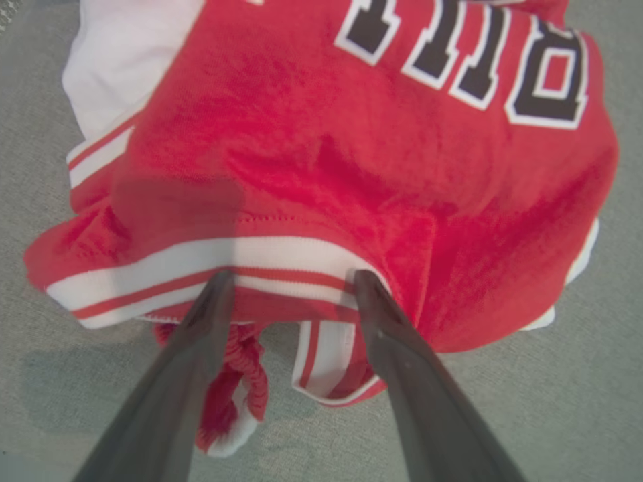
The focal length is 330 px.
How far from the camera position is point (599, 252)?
231 millimetres

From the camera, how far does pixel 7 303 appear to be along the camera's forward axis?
12.5 centimetres

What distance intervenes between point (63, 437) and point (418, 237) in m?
0.180

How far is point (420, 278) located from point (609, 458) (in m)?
0.264

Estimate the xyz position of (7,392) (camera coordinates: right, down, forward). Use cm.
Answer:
(-13.6, 6.6, 12.6)

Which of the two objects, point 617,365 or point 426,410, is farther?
point 617,365

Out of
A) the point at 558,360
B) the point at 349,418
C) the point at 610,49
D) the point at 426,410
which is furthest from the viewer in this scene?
the point at 610,49

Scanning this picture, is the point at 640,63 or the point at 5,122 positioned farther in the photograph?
the point at 640,63

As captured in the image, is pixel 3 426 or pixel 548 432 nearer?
pixel 3 426

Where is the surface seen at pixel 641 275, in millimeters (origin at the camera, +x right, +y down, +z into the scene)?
(240, 26, 249)

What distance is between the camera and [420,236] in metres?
0.137

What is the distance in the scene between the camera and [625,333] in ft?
0.796

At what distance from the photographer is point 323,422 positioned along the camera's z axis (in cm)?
17.0

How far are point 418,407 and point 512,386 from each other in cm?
18.3

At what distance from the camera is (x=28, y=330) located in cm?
12.8

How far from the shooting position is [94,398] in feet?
0.449

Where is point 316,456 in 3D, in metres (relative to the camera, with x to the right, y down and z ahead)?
(-0.003, 0.116, 0.170)

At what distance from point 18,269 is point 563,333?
1.004 feet

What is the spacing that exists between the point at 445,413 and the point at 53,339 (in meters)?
0.156

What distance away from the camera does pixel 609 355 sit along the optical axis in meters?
0.237

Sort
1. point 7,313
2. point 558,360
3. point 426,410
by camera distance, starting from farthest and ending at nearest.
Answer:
point 558,360 → point 7,313 → point 426,410

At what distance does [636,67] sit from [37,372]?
0.446 meters

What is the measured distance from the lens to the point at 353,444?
0.577 ft
